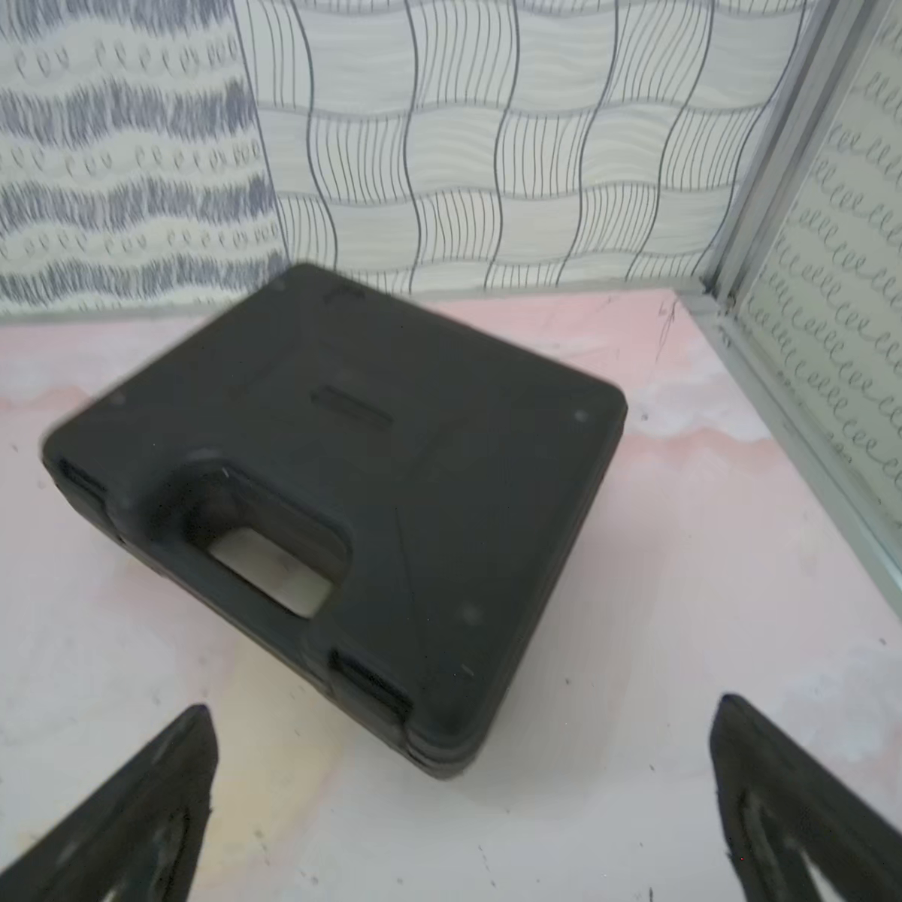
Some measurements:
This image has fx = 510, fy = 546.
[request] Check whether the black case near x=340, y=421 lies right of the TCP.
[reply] No.
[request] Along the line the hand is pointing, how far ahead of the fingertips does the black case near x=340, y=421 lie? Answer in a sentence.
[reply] Counting only the direction the gripper points, the black case near x=340, y=421 is ahead of the jaw tips by 15.6 cm.
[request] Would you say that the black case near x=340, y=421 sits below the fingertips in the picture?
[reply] No.
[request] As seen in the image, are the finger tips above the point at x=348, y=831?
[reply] Yes.
